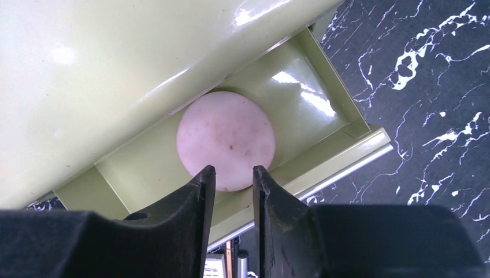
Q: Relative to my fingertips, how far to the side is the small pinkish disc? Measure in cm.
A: 0.8 cm to the left
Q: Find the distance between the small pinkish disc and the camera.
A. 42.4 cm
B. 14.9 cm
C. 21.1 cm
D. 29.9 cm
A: C.
